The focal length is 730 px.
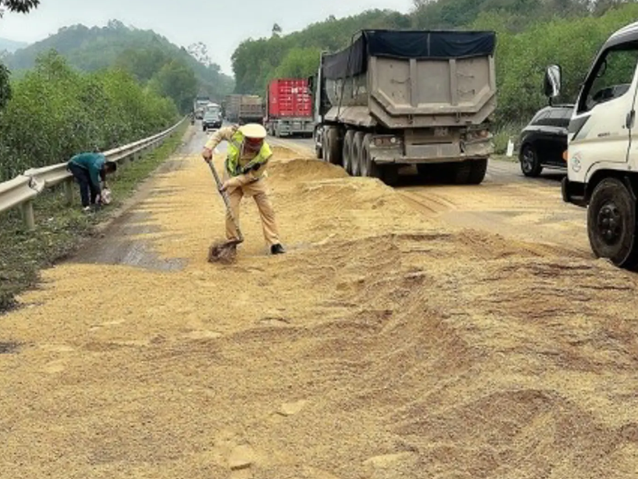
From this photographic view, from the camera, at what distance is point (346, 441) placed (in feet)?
10.6

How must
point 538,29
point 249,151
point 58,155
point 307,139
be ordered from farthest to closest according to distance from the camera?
point 307,139 → point 538,29 → point 58,155 → point 249,151

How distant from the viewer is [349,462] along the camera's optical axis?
10.0 ft

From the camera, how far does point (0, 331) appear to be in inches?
199

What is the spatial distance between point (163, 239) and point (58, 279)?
2.17m

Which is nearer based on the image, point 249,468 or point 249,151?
point 249,468

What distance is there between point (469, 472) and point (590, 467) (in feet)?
1.47

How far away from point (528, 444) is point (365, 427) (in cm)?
74

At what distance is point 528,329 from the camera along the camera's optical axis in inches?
166

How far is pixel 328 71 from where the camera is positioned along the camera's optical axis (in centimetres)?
1912

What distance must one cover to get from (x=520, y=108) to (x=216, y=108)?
3608cm

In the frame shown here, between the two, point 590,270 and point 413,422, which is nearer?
point 413,422

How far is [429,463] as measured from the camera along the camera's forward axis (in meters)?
2.97

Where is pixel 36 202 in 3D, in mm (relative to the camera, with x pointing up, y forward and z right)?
(628, 12554, -4858)

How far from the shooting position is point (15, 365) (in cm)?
433

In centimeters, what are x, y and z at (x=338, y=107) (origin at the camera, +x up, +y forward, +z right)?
(318, 1774, 46)

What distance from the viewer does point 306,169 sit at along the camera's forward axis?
16.7 m

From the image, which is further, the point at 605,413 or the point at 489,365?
the point at 489,365

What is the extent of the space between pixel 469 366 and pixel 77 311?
10.1ft

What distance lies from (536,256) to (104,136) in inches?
616

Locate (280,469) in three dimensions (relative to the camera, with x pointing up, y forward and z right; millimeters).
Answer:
(-947, 3015, -159)

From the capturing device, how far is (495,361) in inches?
147

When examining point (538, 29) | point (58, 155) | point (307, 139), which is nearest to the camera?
point (58, 155)
